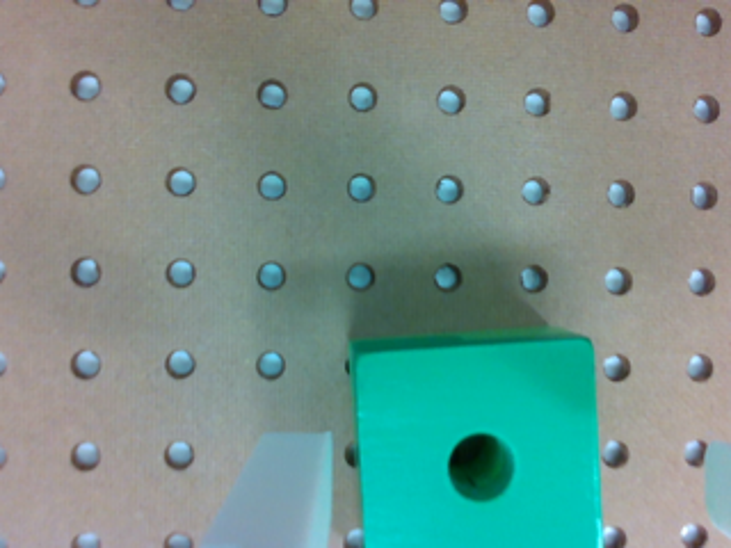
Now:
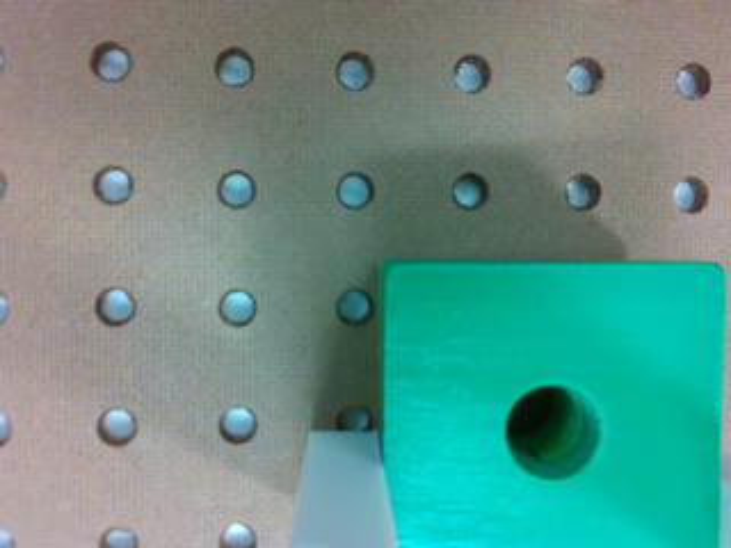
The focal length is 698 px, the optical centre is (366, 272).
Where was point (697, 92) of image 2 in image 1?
[625, 201]
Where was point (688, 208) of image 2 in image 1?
[617, 291]
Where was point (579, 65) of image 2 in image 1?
[532, 180]
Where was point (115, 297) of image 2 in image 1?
[179, 356]
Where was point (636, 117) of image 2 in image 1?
[575, 222]
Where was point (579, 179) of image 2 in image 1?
[531, 268]
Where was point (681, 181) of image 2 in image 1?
[612, 269]
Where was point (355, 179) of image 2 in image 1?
[360, 267]
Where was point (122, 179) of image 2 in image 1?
[186, 267]
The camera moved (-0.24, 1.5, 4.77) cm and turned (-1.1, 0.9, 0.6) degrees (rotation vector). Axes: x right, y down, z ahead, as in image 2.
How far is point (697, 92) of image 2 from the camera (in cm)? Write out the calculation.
In image 1: (625, 201)
Lens distortion: small
With the camera's turn undone = (625, 201) rotated by (1.1, -0.9, -0.6) degrees = (612, 185)
Disparity in y = 185 - 92 = 93 px
Pixels from centre = 185 - 272 = -87 px
Depth = (focal length * move down - pixels from centre * move ahead) / disparity = (698 * 1.5 - (-87) * 4.77) / 93 = (1047 - (-414.99)) / 93 = 1461.99 / 93 = 15.7 cm
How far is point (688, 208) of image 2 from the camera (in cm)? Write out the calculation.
In image 1: (617, 291)
Lens distortion: small
With the camera's turn undone = (617, 291) rotated by (1.1, -0.9, -0.6) degrees = (605, 275)
Disparity in x = 605 - 688 = -83 px
Pixels from centre = 605 - 366 = 239 px
Depth = (focal length * move right - pixels from centre * move ahead) / disparity = (698 * (-0.24) - 239 * 4.77) / (-83) = (-167.52 - 1140.03) / (-83) = -1307.55 / (-83) = 15.8 cm
